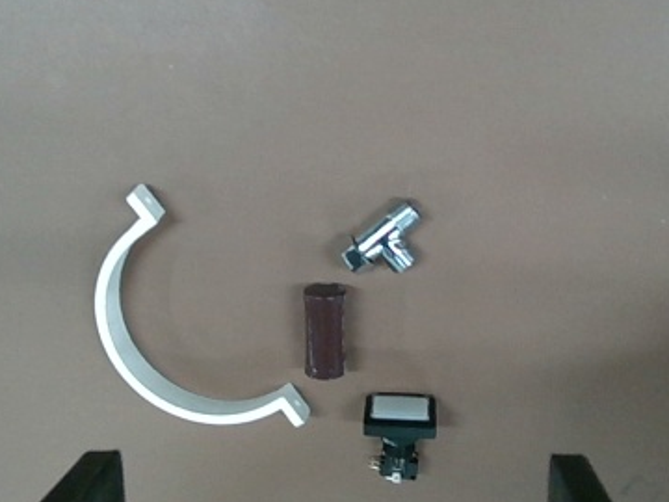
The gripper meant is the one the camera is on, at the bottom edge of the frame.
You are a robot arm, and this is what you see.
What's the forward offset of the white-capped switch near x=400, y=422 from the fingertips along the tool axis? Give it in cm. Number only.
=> 31.9
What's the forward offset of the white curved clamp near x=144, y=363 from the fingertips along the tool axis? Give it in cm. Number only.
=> 35.2
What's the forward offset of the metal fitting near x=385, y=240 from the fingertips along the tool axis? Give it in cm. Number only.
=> 31.3
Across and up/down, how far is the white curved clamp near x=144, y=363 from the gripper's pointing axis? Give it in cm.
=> left: 16.2, down: 7.2
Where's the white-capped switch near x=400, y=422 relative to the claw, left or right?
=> right
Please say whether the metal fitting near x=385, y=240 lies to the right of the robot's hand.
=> yes
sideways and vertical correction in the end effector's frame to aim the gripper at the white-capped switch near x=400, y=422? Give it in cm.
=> right: 2.3, down: 10.3
